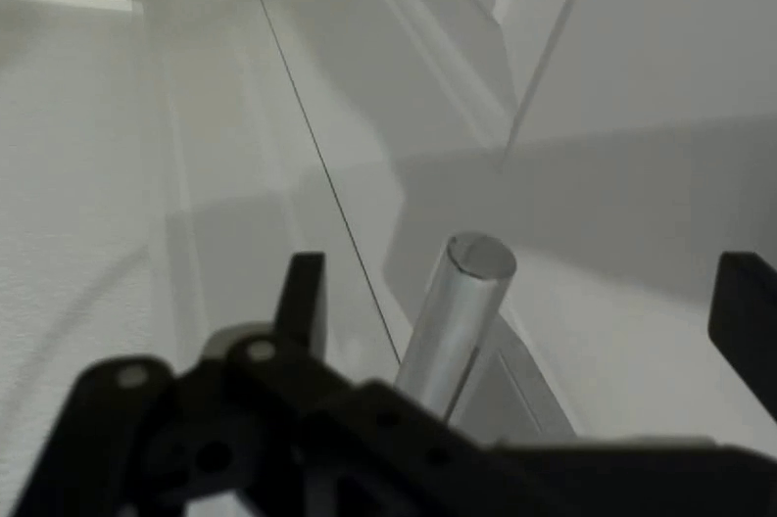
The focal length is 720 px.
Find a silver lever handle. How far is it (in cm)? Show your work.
Position in the image: (455, 325)
Edge pixels: (421, 308), (483, 334)
Size in pixels = √((483 - 421)² + (334 - 308)²) = 67 px
Actual size ≈ 1.8 cm
Depth = focal length · actual size / size in pixels = 720 · 1.8 / 67 = 19.3 cm
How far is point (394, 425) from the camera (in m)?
0.09
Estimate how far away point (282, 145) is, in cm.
49.6
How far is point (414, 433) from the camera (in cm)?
8.9
